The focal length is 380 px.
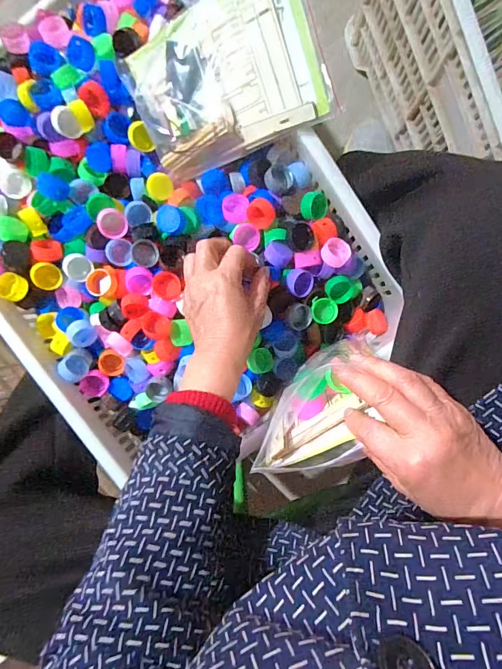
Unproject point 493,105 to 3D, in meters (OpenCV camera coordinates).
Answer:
(0.264, -0.247, 0.416)

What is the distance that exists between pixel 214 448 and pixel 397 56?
2.042ft

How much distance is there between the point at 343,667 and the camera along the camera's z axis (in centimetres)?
15.5

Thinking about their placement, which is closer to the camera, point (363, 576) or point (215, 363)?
point (363, 576)

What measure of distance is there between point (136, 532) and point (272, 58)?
45.8cm

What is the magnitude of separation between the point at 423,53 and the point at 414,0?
2.28 inches

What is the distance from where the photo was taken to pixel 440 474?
9.44 inches

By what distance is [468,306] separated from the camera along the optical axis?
30.7 cm

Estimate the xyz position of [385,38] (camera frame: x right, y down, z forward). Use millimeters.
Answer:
(206, -448, 600)

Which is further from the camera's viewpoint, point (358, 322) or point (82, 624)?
point (358, 322)

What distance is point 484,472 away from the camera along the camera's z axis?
245 mm

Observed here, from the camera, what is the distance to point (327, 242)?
454mm

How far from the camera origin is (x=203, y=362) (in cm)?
37.7

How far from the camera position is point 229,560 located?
312 millimetres

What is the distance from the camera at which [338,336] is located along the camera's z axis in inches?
19.76

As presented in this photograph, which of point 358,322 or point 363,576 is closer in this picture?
point 363,576

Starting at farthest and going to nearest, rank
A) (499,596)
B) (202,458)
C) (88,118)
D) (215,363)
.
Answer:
(88,118), (215,363), (202,458), (499,596)

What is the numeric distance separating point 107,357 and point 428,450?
408 mm

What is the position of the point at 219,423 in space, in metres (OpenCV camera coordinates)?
(-0.027, 0.080, 0.340)

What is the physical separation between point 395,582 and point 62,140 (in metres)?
0.56

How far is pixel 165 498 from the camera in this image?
11.76 inches

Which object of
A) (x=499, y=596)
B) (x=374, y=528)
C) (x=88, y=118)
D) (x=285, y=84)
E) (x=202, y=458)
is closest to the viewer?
(x=499, y=596)

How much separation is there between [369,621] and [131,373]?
412 mm
